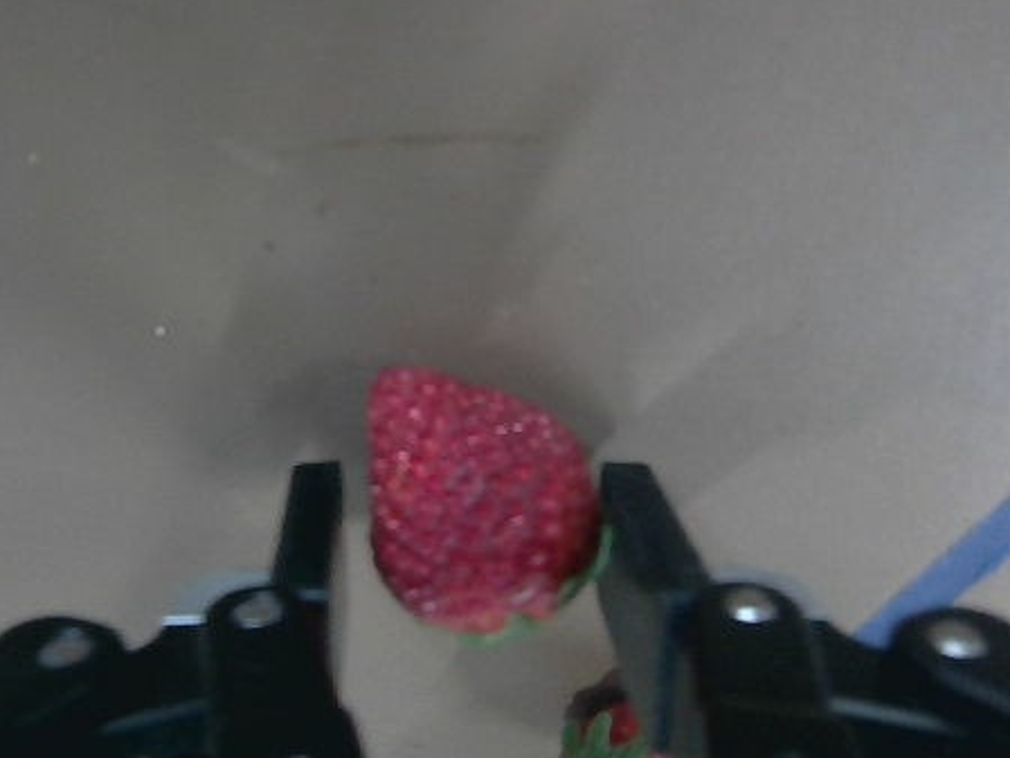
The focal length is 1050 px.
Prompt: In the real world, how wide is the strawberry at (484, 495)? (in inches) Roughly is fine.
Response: 1

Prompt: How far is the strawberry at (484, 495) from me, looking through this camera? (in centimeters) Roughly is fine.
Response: 13

